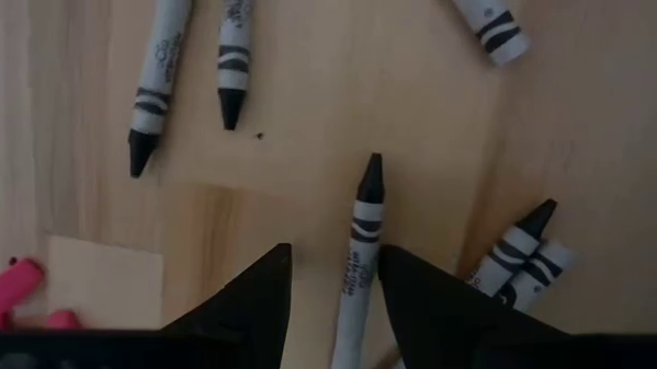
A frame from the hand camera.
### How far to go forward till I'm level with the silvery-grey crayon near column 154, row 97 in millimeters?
6

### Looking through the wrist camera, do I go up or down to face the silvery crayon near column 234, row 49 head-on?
up

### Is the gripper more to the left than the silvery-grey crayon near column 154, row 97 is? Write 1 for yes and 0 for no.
0

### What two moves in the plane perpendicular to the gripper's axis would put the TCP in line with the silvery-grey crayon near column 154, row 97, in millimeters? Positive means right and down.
(-53, -49)

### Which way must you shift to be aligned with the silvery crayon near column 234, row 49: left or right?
left

